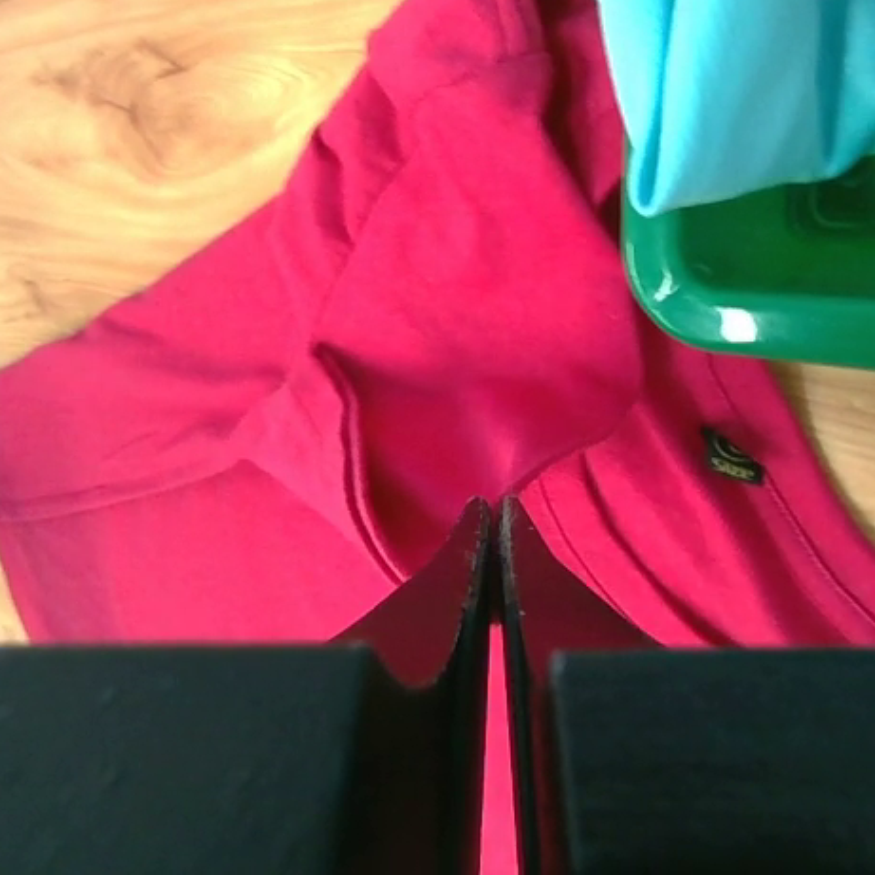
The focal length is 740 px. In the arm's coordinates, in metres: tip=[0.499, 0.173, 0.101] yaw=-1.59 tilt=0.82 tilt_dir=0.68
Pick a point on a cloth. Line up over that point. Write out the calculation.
Cloth: pixel (762, 76)
Spot straight below the gripper: (644, 433)
Error right in the picture ≈ 0.043 m
Error up in the picture ≈ 0.079 m
Picture right, in the arm's axes = (cos(yaw), sin(yaw)) = (cos(-1.59), sin(-1.59)) = (-0.019, -1.000)
Picture up, in the arm's axes = (-sin(yaw), cos(yaw)) = (1.000, -0.019)
Move = error right × picture right + error up × picture up = 0.043 × (-0.019, -1.000) + 0.079 × (1.000, -0.019) = (0.078, -0.045) m
Target = tip + move = (0.499, 0.173) + (0.078, -0.045) = (0.577, 0.128) m
Distance to move = √(0.078² + (-0.045)²) = 0.090 m
Lined up already (within 0.02 m)? 0.090 ≥ 0.02, so no
